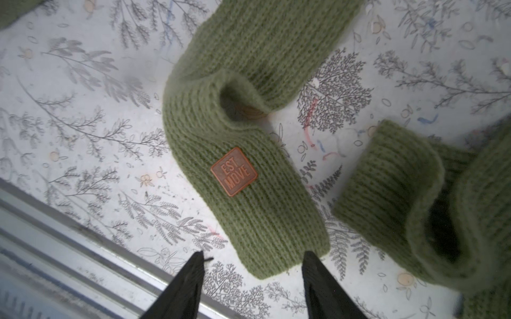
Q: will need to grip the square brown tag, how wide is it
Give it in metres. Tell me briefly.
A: Somewhere near 0.030 m.
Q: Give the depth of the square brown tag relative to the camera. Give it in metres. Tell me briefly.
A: About 0.152 m.
